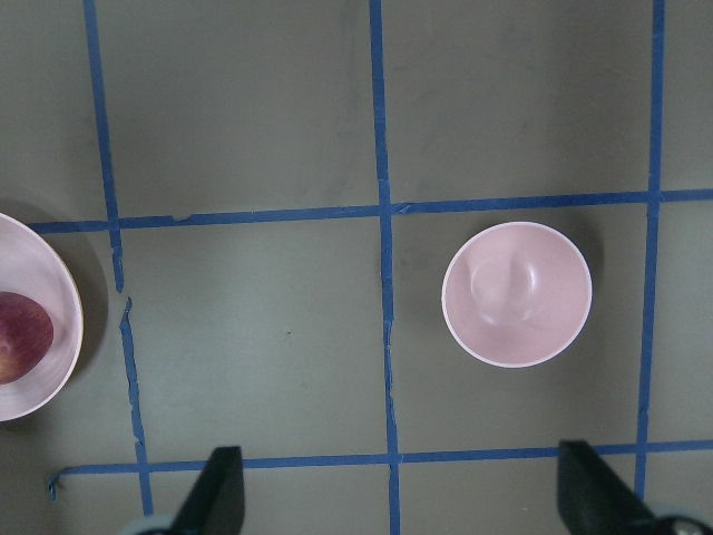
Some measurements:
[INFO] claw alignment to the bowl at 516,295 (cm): right by 12.6, up by 0.2
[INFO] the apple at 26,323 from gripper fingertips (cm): 39.5
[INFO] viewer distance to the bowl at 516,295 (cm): 46.1
